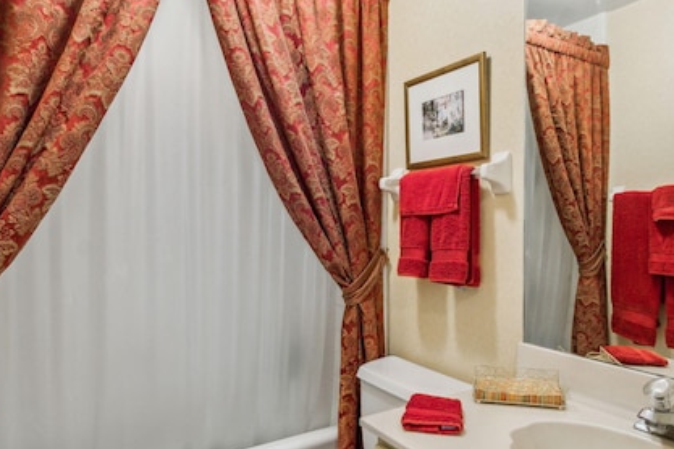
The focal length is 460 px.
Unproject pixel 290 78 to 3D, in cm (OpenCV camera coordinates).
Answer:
(-15, -51, 164)

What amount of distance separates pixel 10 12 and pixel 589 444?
5.95ft

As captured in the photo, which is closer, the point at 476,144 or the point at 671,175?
the point at 671,175

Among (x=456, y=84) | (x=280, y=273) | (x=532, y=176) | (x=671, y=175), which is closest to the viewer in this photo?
(x=671, y=175)

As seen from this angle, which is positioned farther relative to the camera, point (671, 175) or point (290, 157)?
point (290, 157)

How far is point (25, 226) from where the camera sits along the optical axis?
1.32 m

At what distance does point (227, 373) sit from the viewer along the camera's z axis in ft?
5.65

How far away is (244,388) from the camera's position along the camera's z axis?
1.75m

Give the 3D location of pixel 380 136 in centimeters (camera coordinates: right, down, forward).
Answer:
(19, -36, 185)

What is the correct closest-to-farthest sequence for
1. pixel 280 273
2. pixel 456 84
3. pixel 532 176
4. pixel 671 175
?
pixel 671 175 < pixel 532 176 < pixel 456 84 < pixel 280 273

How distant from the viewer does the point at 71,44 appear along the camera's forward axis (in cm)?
136

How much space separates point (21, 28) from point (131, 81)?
312mm

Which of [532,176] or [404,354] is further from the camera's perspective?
[404,354]

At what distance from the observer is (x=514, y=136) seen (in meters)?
1.32

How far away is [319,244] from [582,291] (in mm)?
910

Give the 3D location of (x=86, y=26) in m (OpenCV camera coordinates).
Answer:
(-0.69, -0.55, 1.38)

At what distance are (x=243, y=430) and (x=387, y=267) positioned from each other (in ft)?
2.67

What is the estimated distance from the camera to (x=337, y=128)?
173cm

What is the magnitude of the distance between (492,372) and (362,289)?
0.63 m

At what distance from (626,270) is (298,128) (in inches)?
44.1

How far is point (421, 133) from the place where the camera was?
167cm

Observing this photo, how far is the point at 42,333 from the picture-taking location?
148cm

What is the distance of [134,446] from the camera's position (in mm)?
1601
